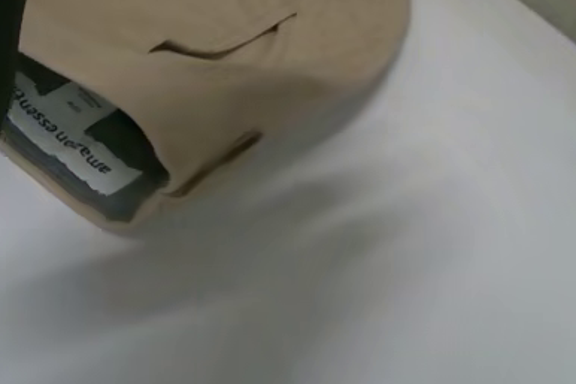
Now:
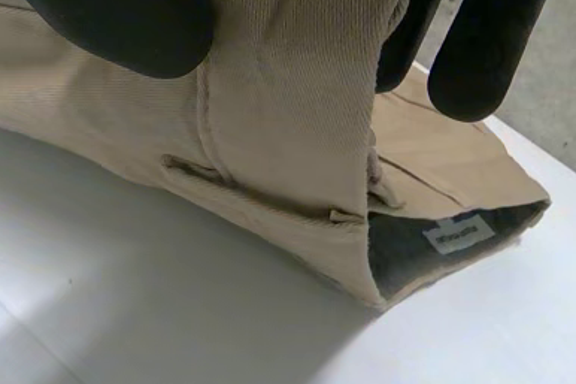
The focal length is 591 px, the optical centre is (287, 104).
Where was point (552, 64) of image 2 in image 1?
out of view
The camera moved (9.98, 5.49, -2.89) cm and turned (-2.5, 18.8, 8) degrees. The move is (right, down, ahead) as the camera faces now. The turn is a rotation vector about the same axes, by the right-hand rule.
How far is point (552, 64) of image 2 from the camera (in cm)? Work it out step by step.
Match in image 1: out of view, so can't triangulate
Depth ≈ 60.8 cm
